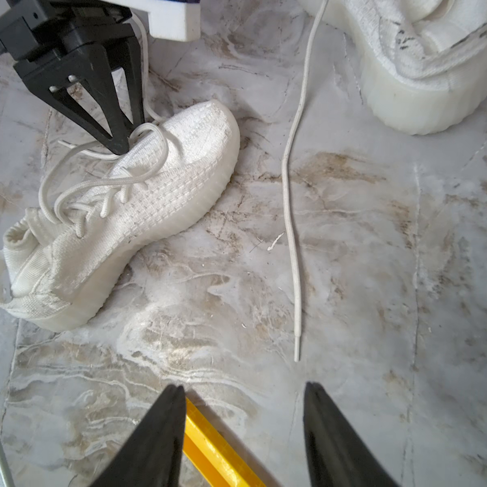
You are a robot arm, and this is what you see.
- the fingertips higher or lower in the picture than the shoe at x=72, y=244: Lower.
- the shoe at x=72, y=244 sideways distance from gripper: 12.7 cm to the left.
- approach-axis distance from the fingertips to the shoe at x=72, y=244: 11.4 cm.
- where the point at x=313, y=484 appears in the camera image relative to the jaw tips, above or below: Below.
